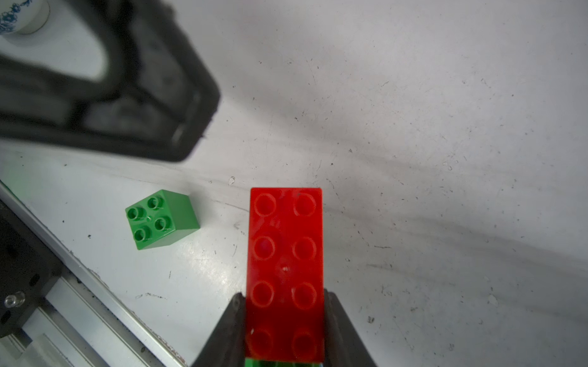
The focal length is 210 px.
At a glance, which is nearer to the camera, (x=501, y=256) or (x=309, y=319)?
(x=309, y=319)

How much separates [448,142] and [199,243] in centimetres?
23.7

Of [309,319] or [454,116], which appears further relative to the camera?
[454,116]

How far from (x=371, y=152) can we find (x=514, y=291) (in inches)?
5.86

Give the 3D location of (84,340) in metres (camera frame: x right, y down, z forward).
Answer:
(-0.182, 0.127, 0.176)

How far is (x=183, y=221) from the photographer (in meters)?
0.165

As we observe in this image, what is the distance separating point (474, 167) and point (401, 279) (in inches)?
4.38

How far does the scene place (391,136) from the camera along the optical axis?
0.197m

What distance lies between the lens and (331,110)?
20.3 centimetres

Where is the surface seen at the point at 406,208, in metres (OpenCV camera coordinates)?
(0.096, 0.020, 0.186)

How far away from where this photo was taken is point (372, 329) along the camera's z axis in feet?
0.560

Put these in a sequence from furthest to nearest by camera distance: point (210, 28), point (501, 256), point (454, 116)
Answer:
point (210, 28) > point (454, 116) > point (501, 256)

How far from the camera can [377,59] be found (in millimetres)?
211

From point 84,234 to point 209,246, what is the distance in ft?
0.395

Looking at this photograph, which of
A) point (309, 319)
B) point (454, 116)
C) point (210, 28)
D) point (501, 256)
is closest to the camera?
point (309, 319)

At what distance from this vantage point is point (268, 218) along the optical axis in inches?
3.52

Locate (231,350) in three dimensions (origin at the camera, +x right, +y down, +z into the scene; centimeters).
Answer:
(-2.0, 4.9, 6.6)

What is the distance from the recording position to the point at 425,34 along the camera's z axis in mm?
214

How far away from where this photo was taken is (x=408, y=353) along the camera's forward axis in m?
0.167

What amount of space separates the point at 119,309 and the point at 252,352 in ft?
0.570

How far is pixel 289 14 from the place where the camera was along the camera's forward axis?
0.729 feet

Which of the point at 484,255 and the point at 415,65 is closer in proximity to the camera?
the point at 484,255

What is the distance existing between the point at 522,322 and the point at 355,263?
5.09 inches
